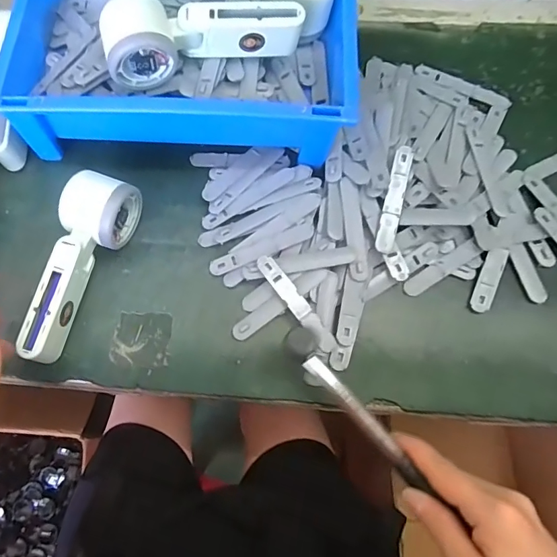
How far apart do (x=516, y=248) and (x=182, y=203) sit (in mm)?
297

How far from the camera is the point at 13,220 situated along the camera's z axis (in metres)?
0.400

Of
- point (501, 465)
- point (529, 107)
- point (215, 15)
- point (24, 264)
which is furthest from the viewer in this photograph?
point (501, 465)

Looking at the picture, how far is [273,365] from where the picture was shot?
0.381 m

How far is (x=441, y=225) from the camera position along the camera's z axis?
1.361 ft

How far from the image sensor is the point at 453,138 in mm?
451

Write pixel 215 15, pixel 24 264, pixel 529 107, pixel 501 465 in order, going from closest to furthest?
pixel 215 15
pixel 24 264
pixel 529 107
pixel 501 465

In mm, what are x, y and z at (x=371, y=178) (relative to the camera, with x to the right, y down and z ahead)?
(78, -87, 411)

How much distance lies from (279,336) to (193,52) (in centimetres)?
25.7

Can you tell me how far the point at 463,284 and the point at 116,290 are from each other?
0.994ft

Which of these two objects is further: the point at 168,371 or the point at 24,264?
the point at 24,264

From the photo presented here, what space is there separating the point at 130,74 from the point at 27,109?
0.092 meters

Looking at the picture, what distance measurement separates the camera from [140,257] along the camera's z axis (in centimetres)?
40.0

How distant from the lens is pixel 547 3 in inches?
20.98

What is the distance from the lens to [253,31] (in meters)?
0.373

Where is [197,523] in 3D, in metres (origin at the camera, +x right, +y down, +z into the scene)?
(-0.081, 0.238, 0.433)

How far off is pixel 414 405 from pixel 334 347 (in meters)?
0.075

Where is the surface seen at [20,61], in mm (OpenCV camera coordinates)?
(-233, -196, 370)

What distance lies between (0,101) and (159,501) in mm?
407

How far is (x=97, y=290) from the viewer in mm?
387

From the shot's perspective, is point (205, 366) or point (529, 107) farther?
point (529, 107)

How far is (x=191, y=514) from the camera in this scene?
1.450ft

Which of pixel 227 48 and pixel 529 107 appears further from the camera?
pixel 529 107
